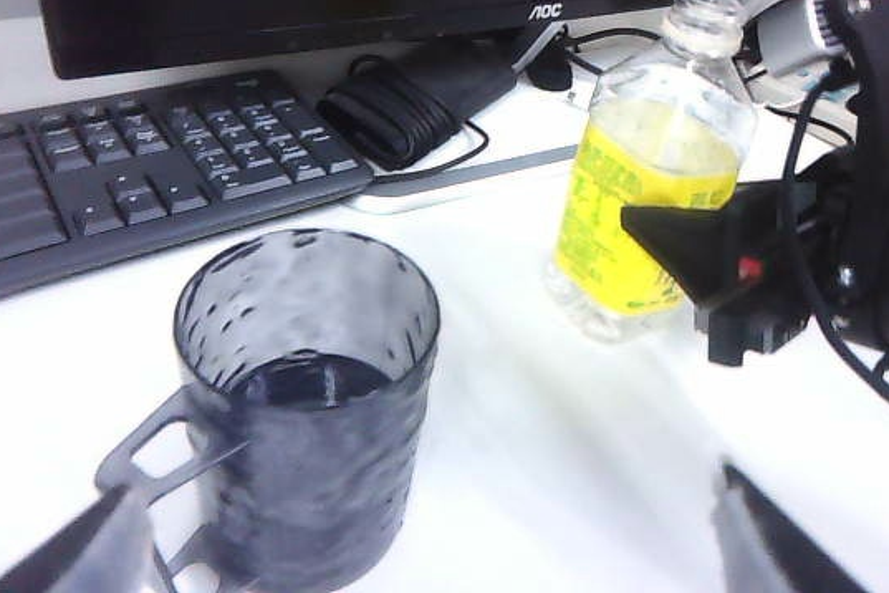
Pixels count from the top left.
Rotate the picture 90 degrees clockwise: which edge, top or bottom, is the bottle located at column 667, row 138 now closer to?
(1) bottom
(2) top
(1)
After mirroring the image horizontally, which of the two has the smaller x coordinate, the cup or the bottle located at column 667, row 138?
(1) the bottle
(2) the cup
(1)
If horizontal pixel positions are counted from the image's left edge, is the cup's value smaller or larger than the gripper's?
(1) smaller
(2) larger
(1)
